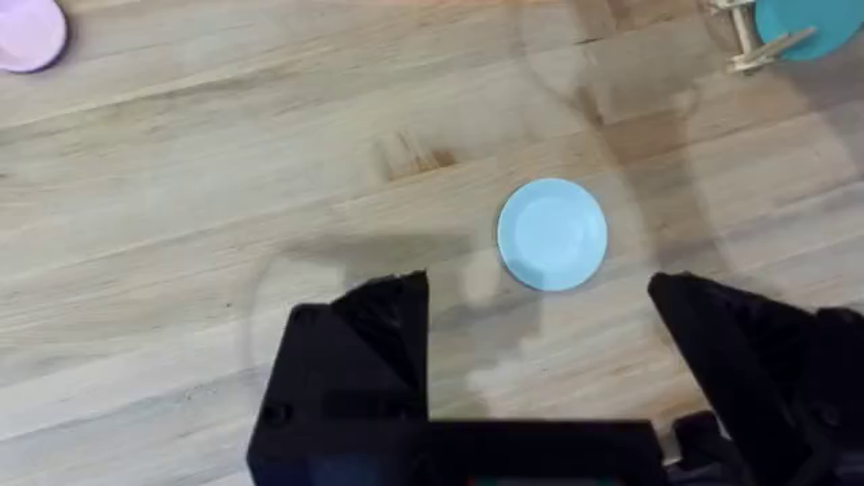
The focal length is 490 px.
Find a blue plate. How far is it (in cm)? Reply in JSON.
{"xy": [554, 230], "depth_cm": 50.2}
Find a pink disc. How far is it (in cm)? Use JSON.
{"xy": [22, 49], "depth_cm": 45.4}
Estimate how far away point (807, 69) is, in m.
0.547
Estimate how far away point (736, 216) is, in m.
0.530
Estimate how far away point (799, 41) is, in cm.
48.7
